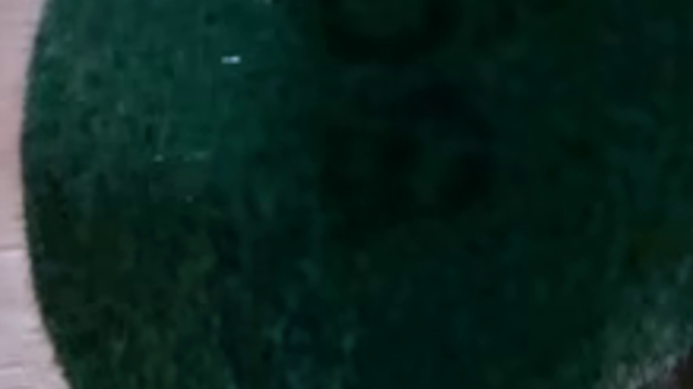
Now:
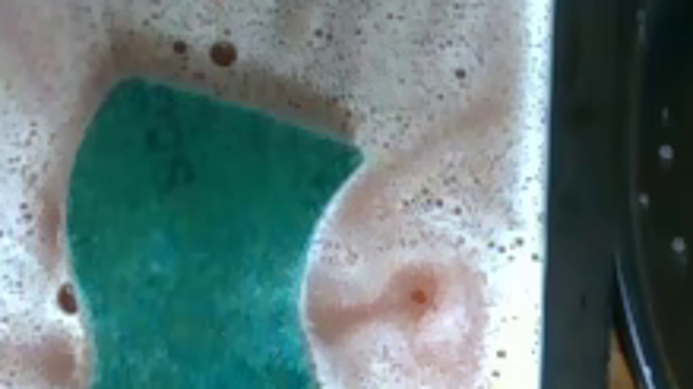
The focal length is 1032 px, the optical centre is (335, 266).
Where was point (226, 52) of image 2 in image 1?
hidden
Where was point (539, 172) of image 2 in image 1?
hidden
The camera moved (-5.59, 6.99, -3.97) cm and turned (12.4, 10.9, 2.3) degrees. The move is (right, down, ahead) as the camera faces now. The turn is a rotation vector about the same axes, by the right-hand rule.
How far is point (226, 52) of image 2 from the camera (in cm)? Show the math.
Match in image 1: hidden, so can't triangulate
Depth by eye: about 28.7 cm
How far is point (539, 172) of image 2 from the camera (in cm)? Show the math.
Match in image 1: hidden, so can't triangulate
Depth by eye: about 30.3 cm
